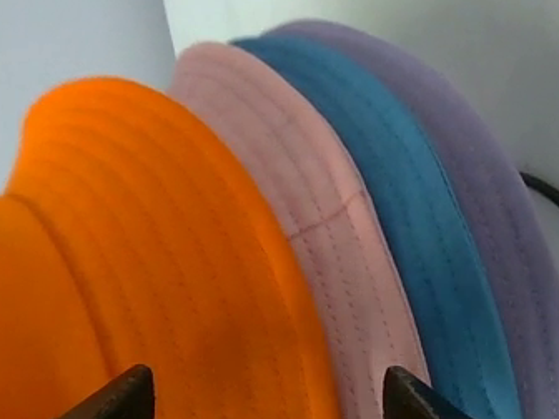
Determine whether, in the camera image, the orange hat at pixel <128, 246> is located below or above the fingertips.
Above.
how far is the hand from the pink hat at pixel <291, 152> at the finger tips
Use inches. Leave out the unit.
2
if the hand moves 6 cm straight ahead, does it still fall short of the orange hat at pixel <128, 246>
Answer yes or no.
No.
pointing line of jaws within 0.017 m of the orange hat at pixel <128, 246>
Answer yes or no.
No.
